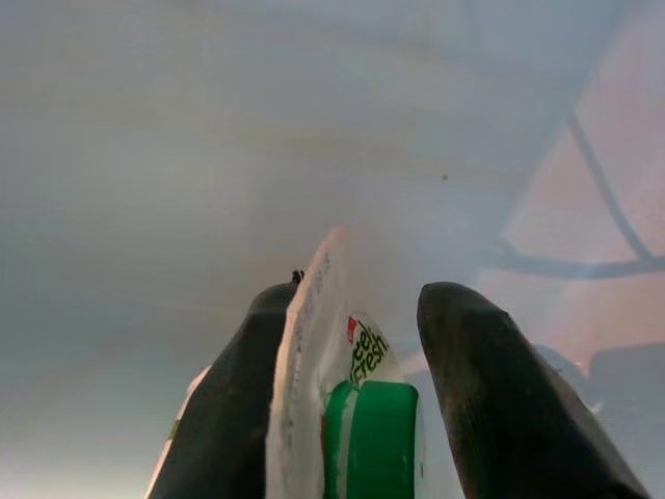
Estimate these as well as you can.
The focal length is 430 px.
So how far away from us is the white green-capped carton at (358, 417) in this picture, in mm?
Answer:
Somewhere near 77 millimeters.
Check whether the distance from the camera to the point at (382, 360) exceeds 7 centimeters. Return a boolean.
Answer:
true
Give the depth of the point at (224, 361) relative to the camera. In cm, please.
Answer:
Roughly 6.7 centimeters.
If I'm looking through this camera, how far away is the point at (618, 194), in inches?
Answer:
I'd say 5.4 inches.
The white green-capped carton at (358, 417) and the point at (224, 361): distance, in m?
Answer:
Roughly 0.027 meters in a straight line.
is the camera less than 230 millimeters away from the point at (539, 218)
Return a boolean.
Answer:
true
